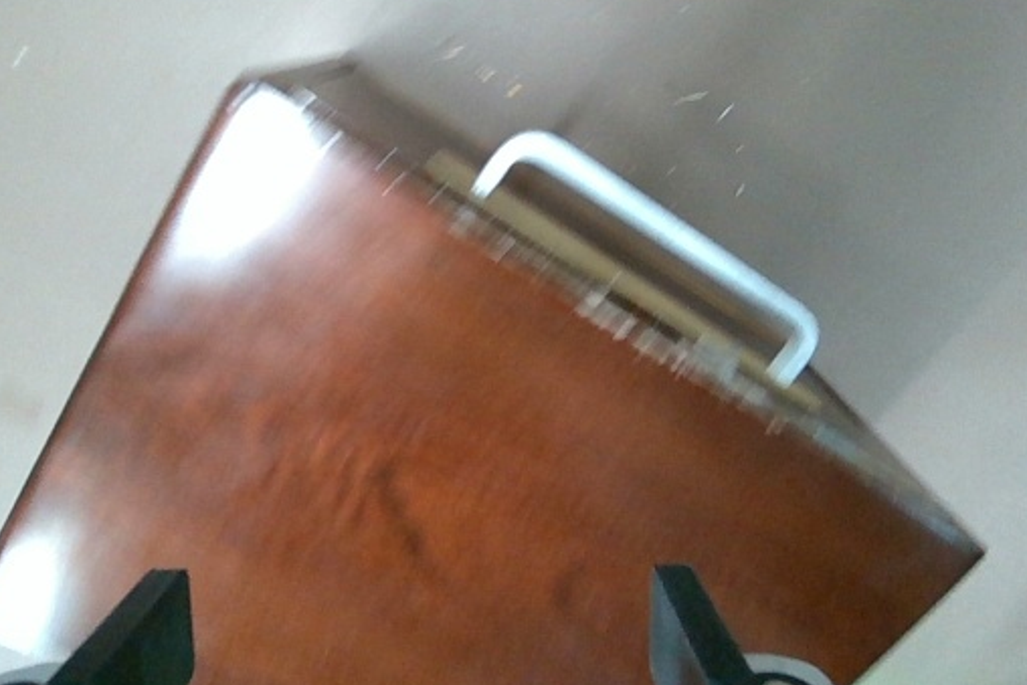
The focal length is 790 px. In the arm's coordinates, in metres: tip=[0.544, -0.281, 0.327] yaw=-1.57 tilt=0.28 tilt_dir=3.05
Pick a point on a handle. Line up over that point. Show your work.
Handle: pixel (540, 150)
Spot straight below the gripper: (453, 345)
Error right in the picture ≈ 0.034 m
Error up in the picture ≈ 0.061 m
Picture right, in the arm's axes = (cos(yaw), sin(yaw)) = (cos(-1.57), sin(-1.57)) = (0.001, -1.000)
Picture up, in the arm's axes = (-sin(yaw), cos(yaw)) = (1.000, 0.001)
Move = error right * picture right + error up * picture up = 0.034 * (0.001, -1.000) + 0.061 * (1.000, 0.001) = (0.061, -0.034) m
New position = tip + move = (0.544, -0.281) + (0.061, -0.034) = (0.605, -0.315) m
Length of the move = sqrt(0.061^2 + (-0.034)^2) = 0.070 m
Lined up before moving (within 0.02 m)? 0.070 >= 0.02, so no
